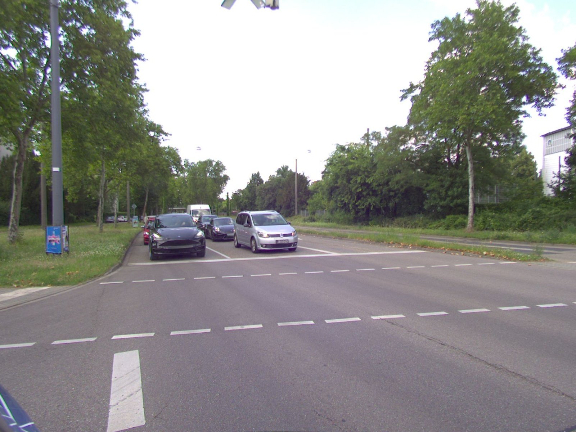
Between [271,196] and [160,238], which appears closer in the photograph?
[160,238]

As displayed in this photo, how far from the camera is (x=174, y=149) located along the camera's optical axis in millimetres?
45303

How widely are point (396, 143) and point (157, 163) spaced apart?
2710cm

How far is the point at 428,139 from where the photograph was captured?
28.7 m

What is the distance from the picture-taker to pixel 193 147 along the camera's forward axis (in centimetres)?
3548

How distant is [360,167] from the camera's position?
118 ft

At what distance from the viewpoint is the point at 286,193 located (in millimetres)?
68121

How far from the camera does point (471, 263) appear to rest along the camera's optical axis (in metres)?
10.1

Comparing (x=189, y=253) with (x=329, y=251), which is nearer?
(x=189, y=253)

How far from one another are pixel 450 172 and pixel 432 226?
4.35 meters

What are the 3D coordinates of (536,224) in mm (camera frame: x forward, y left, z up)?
(24184, -16539, -531)

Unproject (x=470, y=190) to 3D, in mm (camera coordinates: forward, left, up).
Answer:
(28545, -14387, 1922)

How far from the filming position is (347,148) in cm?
3727

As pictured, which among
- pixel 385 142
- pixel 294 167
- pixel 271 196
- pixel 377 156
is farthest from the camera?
pixel 271 196

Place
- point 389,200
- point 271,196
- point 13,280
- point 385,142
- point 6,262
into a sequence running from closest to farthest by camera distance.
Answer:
1. point 13,280
2. point 6,262
3. point 385,142
4. point 389,200
5. point 271,196

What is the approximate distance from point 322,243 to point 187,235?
7789 millimetres

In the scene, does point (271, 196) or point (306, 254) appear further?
point (271, 196)

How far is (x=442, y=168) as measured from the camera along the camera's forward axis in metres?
29.3

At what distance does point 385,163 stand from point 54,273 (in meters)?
25.8

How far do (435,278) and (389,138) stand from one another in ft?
78.3

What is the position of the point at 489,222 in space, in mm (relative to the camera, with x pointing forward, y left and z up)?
(26041, -14472, -458)

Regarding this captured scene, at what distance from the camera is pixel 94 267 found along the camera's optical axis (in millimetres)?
9848

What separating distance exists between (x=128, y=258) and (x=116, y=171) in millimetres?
25510
